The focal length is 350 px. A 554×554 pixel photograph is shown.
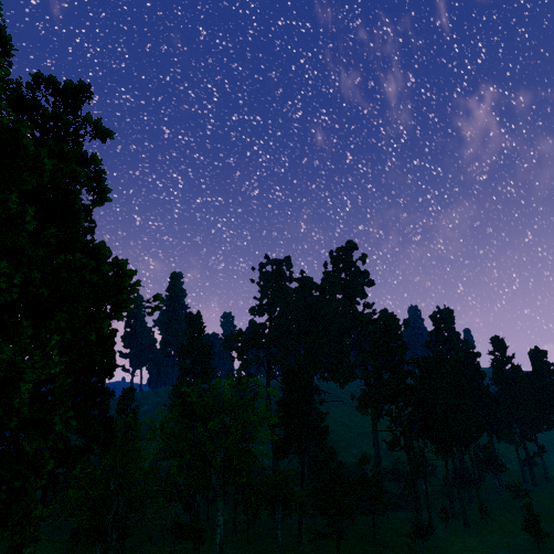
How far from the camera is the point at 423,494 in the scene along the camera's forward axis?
247ft

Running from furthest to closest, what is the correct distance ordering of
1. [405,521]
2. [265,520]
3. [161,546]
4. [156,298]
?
[265,520] > [405,521] > [161,546] > [156,298]

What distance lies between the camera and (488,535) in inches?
2168

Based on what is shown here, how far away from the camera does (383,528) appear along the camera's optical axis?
53.4 m

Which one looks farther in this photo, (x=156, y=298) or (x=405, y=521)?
(x=405, y=521)

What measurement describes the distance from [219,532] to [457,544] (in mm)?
36926

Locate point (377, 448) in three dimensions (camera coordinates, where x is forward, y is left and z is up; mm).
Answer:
(72630, -21400, -36658)

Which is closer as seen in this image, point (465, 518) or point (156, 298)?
point (156, 298)

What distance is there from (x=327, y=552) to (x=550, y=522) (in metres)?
43.2

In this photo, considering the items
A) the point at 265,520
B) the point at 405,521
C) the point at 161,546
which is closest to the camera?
the point at 161,546

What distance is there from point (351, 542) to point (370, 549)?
2.71 metres

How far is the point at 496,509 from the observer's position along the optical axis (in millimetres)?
64032

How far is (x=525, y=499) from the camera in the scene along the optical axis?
67.1 meters

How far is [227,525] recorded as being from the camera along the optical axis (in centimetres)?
5909

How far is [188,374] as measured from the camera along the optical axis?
7288cm

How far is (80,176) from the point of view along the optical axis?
20161 millimetres

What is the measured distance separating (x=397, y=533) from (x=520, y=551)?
55.5 feet

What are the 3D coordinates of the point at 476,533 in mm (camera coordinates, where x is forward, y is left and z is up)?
(55558, -32991, -42681)

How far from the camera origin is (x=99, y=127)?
839 inches

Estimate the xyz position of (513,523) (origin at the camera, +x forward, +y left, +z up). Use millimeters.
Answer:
(58358, -41203, -43111)

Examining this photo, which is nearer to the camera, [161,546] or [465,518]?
[161,546]

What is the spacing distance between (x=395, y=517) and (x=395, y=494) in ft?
30.6

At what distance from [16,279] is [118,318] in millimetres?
6537
